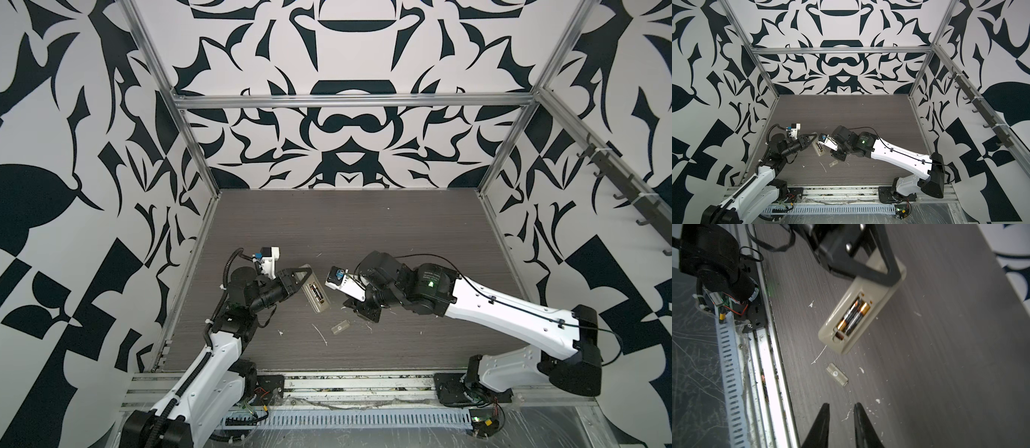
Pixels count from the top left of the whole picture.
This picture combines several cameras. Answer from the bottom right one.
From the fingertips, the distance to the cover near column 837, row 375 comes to 21.1 cm.
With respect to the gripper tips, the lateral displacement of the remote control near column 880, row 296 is 4.8 cm right.
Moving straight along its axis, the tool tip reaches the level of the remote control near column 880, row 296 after 9.4 cm.
